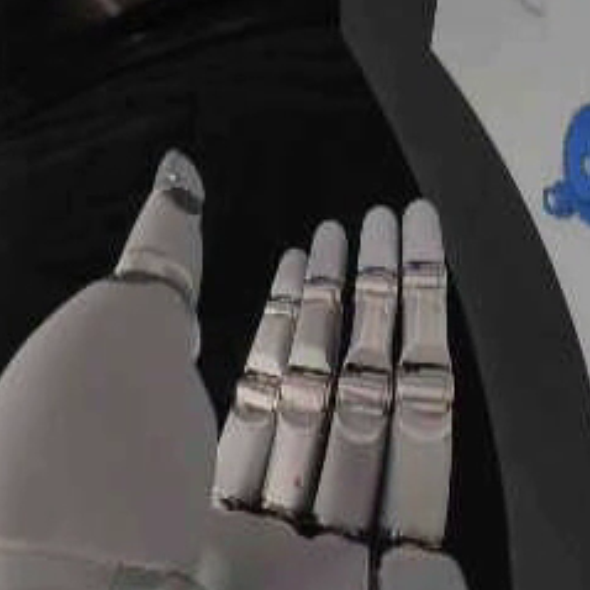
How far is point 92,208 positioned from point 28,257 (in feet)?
0.855

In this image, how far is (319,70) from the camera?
1.033 metres

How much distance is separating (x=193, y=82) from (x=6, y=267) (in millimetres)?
837

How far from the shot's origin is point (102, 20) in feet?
3.306

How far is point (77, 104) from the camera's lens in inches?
44.61

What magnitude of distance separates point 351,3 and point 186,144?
0.577 meters

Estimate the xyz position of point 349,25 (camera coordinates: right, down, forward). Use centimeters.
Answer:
(13.1, -41.9, 60.4)

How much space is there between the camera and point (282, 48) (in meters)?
1.100

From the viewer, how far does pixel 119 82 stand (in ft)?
3.750

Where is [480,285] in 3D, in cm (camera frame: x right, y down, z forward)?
(20.1, -1.0, 34.9)

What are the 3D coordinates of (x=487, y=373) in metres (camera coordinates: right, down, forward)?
(0.195, 0.058, 0.316)

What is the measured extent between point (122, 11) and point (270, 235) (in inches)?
38.02

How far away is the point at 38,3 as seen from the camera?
882mm

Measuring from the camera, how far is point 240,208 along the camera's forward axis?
83.1 cm

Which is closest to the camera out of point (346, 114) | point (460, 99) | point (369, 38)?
point (460, 99)

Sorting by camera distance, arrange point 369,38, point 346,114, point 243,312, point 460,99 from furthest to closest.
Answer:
point 346,114 → point 243,312 → point 369,38 → point 460,99

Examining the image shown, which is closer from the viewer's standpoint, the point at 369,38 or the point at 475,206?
the point at 475,206

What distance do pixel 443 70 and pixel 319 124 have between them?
61.3 centimetres

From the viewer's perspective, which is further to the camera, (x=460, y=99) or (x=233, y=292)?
(x=233, y=292)

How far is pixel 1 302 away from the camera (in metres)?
0.773

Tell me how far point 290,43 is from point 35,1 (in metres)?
1.016

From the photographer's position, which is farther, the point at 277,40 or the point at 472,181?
the point at 277,40

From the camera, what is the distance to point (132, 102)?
107.1cm
